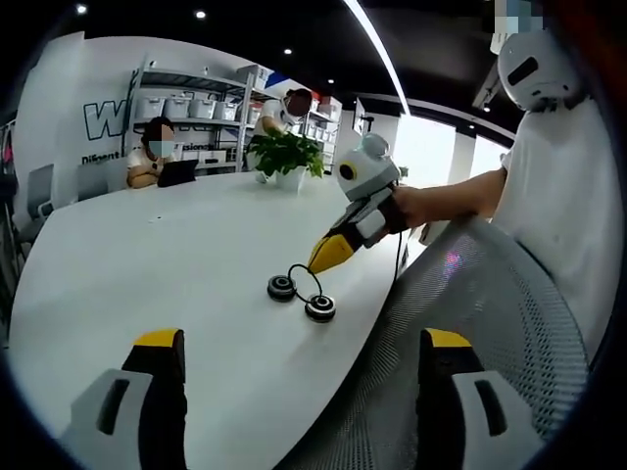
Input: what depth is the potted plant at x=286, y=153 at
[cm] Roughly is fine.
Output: It's roughly 89 cm from the lens.
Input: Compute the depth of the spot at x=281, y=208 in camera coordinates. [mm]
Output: Roughly 708 mm.
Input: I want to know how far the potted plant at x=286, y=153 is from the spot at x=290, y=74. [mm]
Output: I'd say 3860 mm.
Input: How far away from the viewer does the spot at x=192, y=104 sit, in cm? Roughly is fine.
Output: Roughly 167 cm.
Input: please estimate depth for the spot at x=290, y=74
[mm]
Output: About 3304 mm from the camera.
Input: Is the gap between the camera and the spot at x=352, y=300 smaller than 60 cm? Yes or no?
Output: yes
